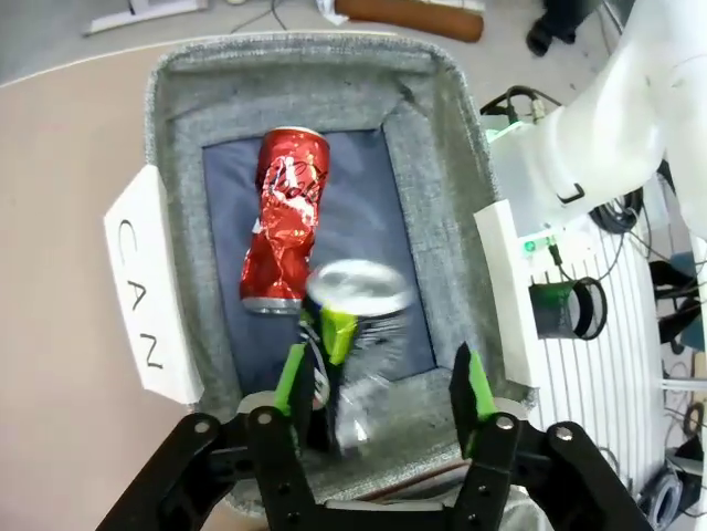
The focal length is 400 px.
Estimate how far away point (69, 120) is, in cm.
27.0
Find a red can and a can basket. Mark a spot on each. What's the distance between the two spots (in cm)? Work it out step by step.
Red can: pixel (285, 221), depth ≈ 26.4 cm
Can basket: pixel (442, 198), depth ≈ 32.2 cm
Gap in the image plane ≈ 12.2 cm
Depth gap = 32.2 - 26.4 = 5.8 cm
Distance = √(gap in the image plane² + depth gap²) = √(12.2² + 5.8²) = 13.5 cm
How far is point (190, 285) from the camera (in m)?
0.266
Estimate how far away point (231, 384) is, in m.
0.276
